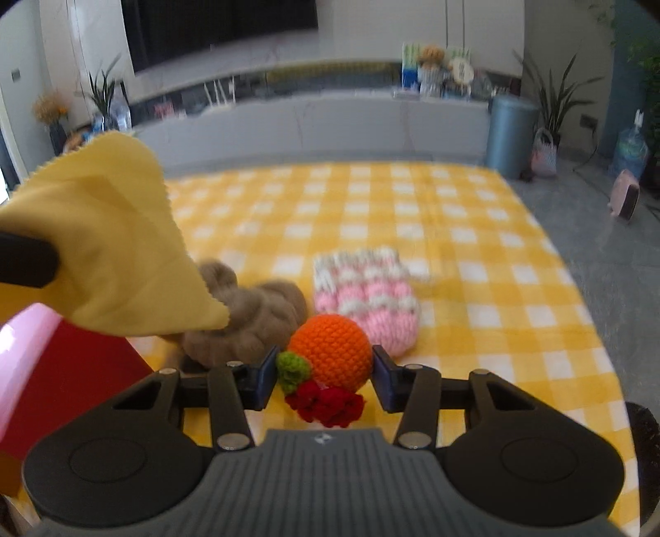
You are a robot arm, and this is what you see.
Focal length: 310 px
Find the distance between the spot at pixel x=479, y=351 and the camera.
A) 12.8 centimetres B) 20.9 centimetres
B) 20.9 centimetres

Can you tell how far the spot at pixel x=559, y=245 is from the camera?
A) 178.9 centimetres B) 45.0 centimetres C) 22.6 centimetres D) 89.8 centimetres
D) 89.8 centimetres

How far off is the spot at pixel x=565, y=410 from whoever took this picture?
A) 49.0 centimetres B) 16.1 centimetres C) 28.1 centimetres D) 85.7 centimetres
B) 16.1 centimetres

Which has more distance from the camera: the spot at pixel x=537, y=64 or the spot at pixel x=325, y=393?
A) the spot at pixel x=325, y=393 B) the spot at pixel x=537, y=64
B) the spot at pixel x=537, y=64

how far away is the spot at pixel x=568, y=260 from the camera in this shot
A) 38.8 centimetres B) 83.9 centimetres C) 17.9 centimetres
B) 83.9 centimetres

